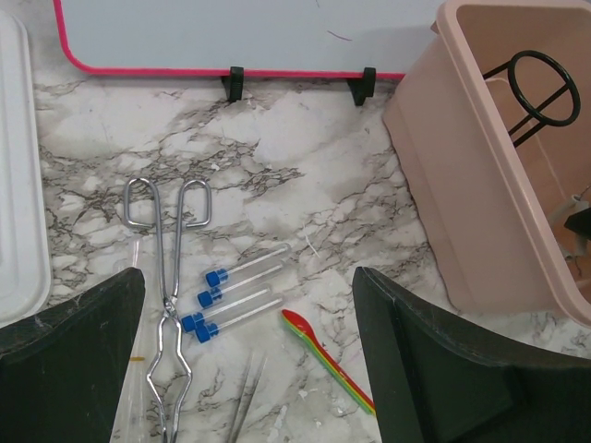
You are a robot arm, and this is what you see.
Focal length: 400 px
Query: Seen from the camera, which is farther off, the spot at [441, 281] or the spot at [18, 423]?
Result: the spot at [441, 281]
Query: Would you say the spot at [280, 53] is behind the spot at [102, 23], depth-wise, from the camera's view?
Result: yep
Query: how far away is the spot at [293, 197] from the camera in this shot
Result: 40.2 centimeters
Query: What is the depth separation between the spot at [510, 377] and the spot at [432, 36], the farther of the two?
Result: 39.4 centimeters
